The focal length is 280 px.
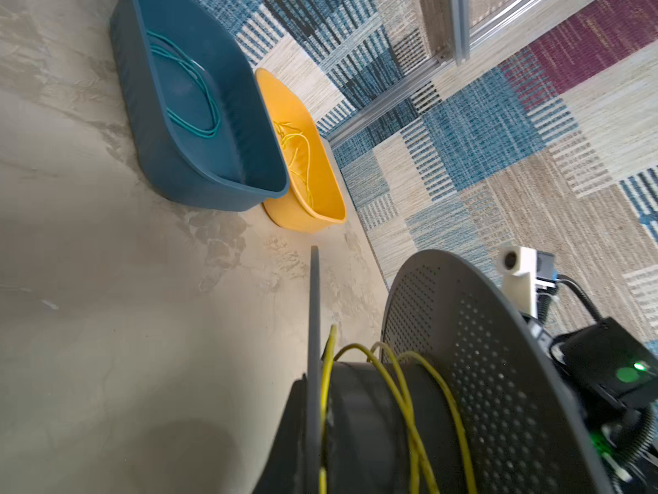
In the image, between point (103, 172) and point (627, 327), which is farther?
point (627, 327)

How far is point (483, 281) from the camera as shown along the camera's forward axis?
103mm

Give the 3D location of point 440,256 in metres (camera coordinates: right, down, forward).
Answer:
(0.051, 0.004, 0.129)

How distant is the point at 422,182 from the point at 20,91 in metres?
0.728

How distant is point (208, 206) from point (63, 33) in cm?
18.7

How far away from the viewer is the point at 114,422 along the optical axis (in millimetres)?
172

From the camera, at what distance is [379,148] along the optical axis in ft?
2.601

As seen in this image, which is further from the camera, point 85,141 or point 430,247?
point 430,247

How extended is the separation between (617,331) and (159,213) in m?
0.419

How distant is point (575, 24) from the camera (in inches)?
23.16

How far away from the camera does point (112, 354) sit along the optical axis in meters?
0.183

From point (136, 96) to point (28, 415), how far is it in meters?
0.229

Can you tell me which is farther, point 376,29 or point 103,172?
point 376,29

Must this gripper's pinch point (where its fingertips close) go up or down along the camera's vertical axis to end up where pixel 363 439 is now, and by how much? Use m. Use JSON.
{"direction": "down", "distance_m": 0.022}

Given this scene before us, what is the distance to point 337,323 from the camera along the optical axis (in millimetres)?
448

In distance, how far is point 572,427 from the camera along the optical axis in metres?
0.073

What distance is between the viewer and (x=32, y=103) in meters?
0.194

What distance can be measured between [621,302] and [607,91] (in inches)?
15.50

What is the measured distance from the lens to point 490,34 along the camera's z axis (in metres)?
0.653

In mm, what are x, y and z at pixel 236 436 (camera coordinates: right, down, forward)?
(-79, 150, 236)

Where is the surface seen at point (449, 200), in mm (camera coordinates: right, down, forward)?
(304, -111, 711)

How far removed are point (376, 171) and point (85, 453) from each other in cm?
76.8

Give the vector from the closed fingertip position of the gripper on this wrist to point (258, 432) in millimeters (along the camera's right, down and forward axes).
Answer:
(-60, 110, 160)

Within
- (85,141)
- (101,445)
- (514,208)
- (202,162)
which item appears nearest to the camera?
(101,445)

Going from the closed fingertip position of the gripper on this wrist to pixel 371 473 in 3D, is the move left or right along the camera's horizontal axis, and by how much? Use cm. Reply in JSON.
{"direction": "right", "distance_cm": 2.0}

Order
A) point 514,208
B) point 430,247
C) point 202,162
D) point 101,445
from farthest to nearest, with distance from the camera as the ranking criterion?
point 430,247 → point 514,208 → point 202,162 → point 101,445

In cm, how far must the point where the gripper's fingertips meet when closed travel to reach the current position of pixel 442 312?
6.9
